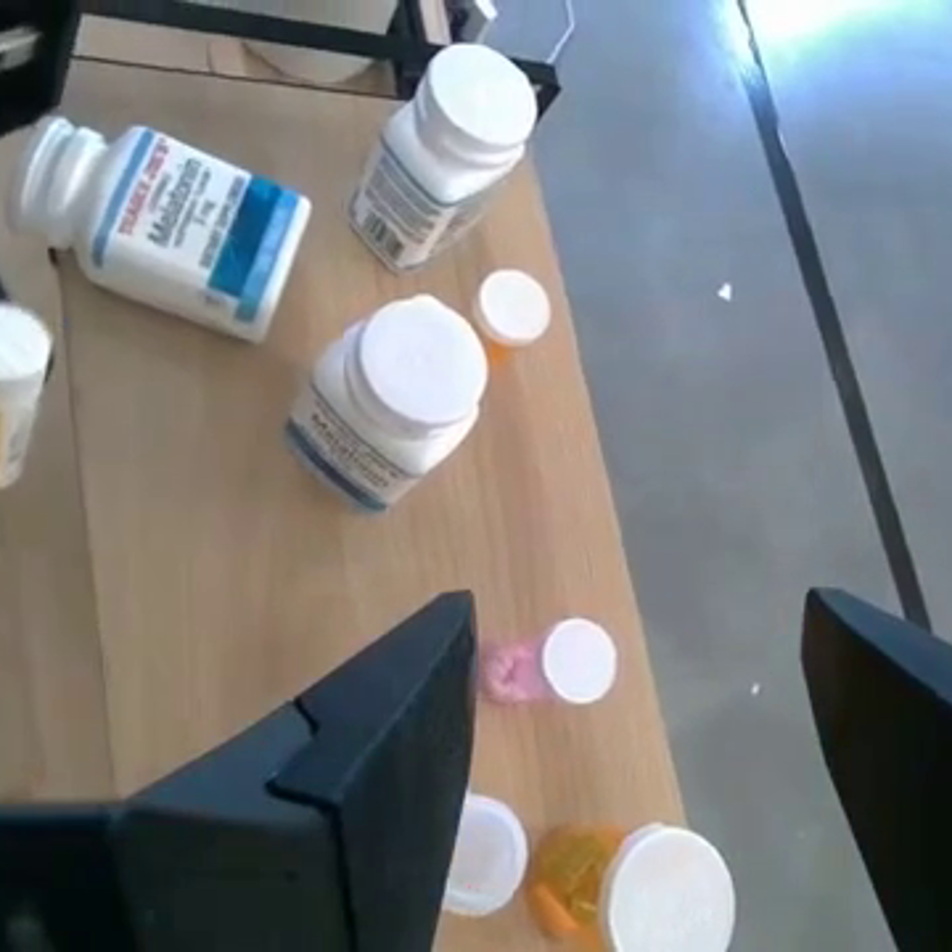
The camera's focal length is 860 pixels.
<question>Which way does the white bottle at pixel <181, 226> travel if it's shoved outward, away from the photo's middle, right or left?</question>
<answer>left</answer>
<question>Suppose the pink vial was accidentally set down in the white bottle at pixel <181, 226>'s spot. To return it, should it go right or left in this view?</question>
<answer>right</answer>
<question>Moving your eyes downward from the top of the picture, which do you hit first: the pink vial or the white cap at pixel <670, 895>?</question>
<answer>the pink vial</answer>
